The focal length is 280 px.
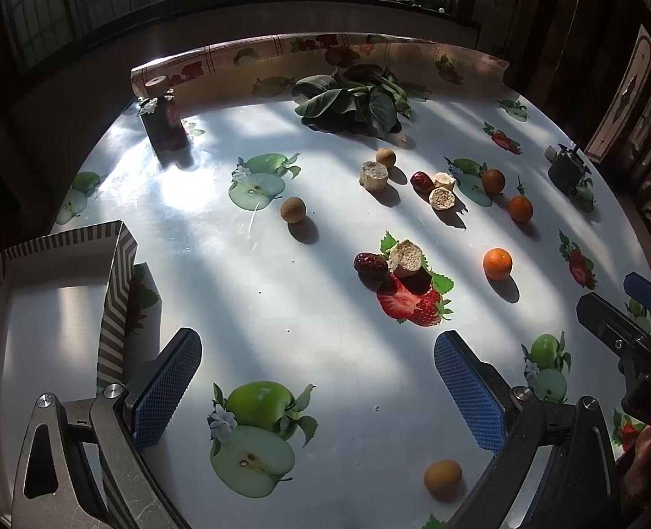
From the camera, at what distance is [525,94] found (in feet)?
3.313

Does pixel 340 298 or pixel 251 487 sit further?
pixel 340 298

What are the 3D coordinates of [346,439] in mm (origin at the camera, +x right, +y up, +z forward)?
(15, -124, 172)

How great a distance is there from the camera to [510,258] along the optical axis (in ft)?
0.754

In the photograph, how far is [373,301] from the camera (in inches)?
9.02

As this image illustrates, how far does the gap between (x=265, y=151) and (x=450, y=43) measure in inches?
52.80

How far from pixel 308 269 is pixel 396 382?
11.8 centimetres

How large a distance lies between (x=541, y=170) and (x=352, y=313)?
42.7 cm

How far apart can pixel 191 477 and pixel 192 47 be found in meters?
1.401

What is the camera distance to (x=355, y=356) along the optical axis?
0.205 metres

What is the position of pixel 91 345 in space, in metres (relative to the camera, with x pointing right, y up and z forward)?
(-0.207, -0.075, 0.180)

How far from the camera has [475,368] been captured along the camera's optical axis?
82mm

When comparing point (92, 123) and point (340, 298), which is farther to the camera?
point (92, 123)

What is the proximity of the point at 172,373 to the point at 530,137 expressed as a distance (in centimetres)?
64.6

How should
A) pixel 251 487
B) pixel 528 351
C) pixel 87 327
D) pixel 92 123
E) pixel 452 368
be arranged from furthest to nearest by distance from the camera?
pixel 92 123 > pixel 528 351 > pixel 87 327 > pixel 251 487 > pixel 452 368

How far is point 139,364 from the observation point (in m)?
0.185

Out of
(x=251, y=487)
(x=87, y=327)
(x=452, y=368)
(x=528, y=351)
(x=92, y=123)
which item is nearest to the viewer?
(x=452, y=368)

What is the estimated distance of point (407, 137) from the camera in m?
0.354

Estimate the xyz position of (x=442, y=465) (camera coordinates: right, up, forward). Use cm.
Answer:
(8.8, -15.0, 15.7)

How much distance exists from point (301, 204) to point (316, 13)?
1.145 m

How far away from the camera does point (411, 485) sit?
153mm

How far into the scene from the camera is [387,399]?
0.618 feet

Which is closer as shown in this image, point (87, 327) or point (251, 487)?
point (251, 487)
